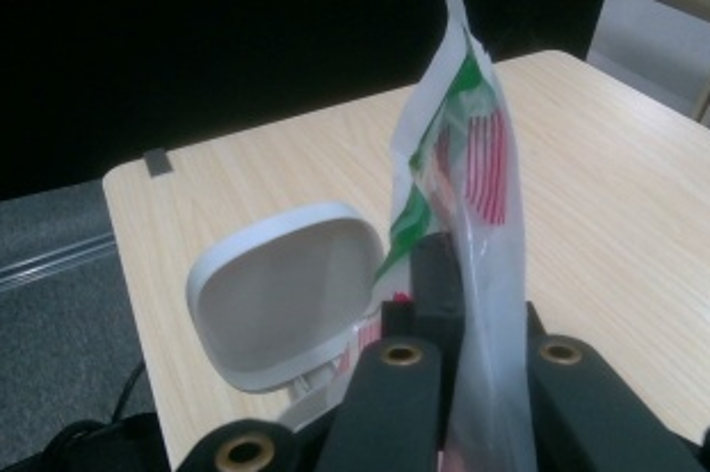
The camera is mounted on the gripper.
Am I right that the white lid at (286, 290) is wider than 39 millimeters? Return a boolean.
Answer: True
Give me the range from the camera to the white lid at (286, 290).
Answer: Somewhere near 18 centimeters.
